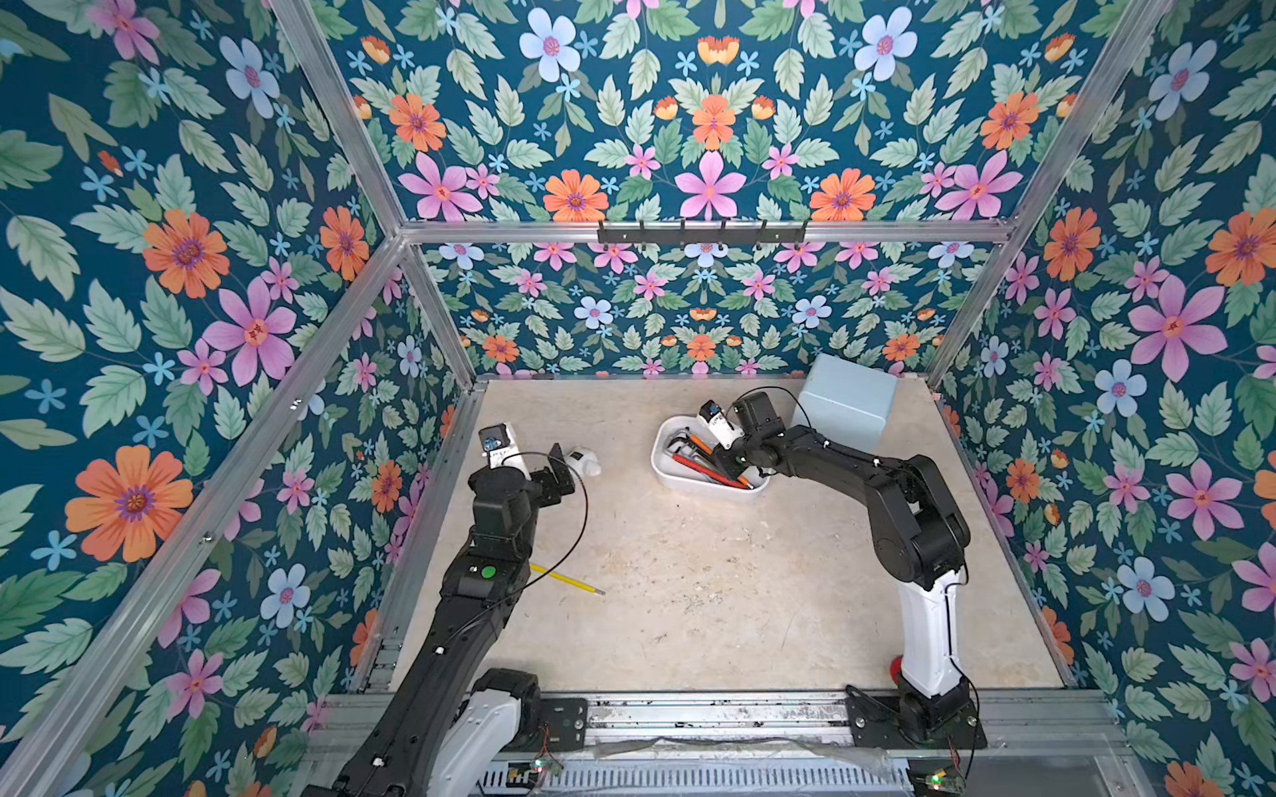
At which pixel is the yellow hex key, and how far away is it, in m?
(538, 569), 0.913 m
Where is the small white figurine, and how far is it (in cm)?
(583, 459), 102.8 cm
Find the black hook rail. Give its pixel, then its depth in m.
(653, 232), 0.934 m
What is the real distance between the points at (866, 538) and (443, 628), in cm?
76.2
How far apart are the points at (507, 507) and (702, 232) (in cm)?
65.2
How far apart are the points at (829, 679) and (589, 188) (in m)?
0.955
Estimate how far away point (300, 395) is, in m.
0.685
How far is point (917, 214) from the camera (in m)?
0.940
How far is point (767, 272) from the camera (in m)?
1.050
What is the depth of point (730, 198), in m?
0.915
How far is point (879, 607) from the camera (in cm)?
87.1
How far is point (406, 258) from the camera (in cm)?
96.1
